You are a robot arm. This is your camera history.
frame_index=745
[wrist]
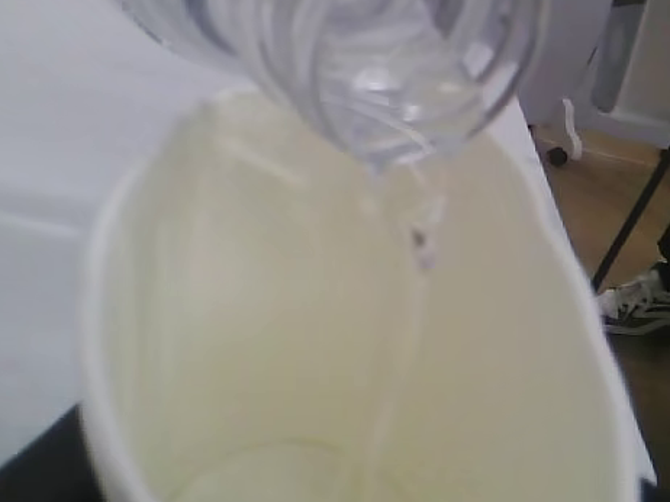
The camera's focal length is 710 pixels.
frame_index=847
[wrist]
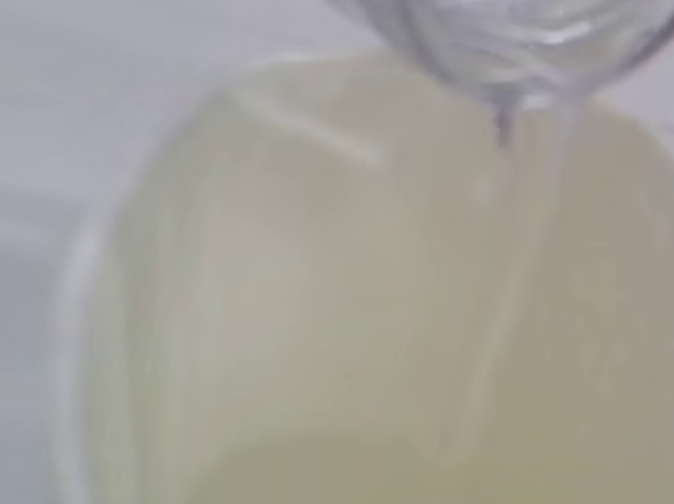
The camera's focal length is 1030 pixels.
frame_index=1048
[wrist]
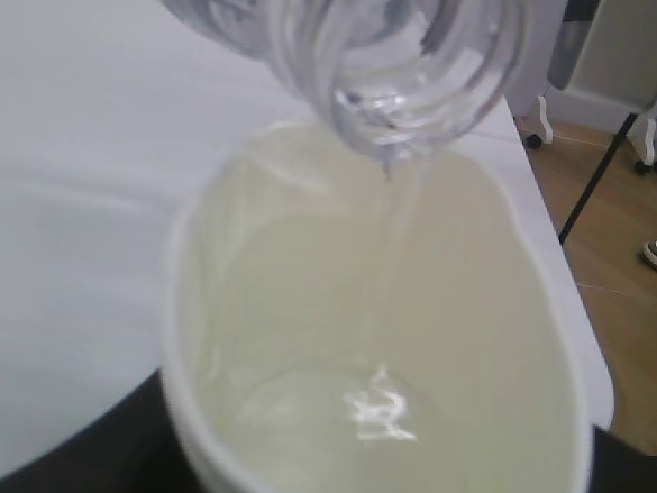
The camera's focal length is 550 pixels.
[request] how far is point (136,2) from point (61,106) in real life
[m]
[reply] Approximately 0.172 meters
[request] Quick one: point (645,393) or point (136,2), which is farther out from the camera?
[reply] Point (645,393)
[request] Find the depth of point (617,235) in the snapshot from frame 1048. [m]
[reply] Approximately 1.624 meters
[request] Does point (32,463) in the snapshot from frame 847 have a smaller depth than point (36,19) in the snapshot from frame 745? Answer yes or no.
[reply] Yes
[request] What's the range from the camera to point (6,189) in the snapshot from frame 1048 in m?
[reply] Approximately 0.259 meters
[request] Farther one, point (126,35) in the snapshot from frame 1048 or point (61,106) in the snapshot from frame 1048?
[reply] Point (126,35) in the snapshot from frame 1048
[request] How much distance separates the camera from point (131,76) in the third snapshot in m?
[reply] Approximately 0.358 meters
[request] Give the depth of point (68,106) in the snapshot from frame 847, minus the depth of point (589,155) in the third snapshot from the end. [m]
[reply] -1.765 meters
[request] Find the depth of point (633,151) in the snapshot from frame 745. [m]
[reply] Approximately 2.178 meters
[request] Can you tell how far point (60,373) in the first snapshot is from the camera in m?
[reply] Approximately 0.218 meters
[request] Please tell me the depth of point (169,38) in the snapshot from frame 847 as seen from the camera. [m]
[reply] Approximately 0.370 meters
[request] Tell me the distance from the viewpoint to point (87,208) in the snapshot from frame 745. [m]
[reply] Approximately 0.281 meters
